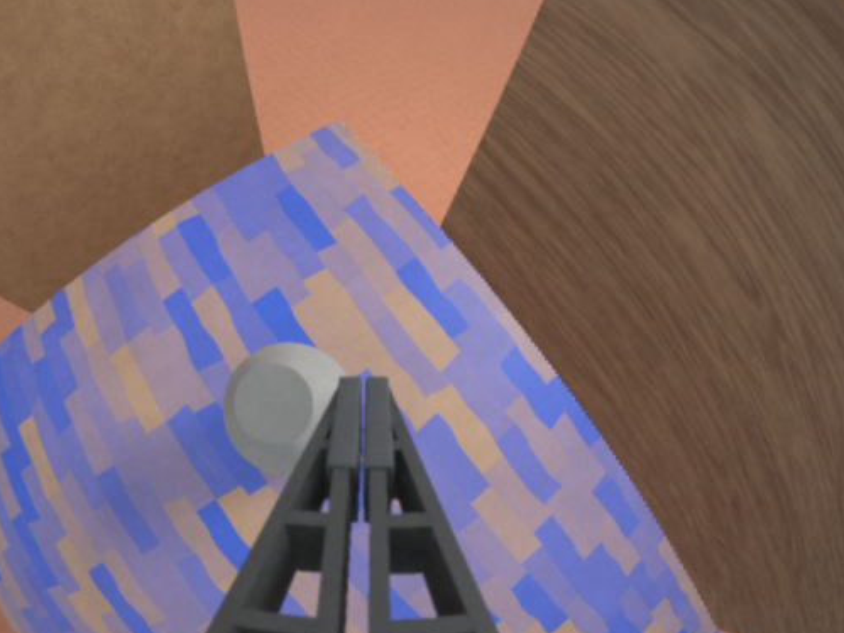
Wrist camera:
Measured at the fingertips, my distance to the bottle is 4.5 centimeters.
The axial distance from the jaws to the point at (132, 544) is 5.3 centimeters.
The alignment correction needed for the point at (132, 544) in the gripper's frame is 18.7 centimeters to the left and 19.5 centimeters down.
To be level with the point at (207, 361), the gripper must still advance 15.5 centimeters.
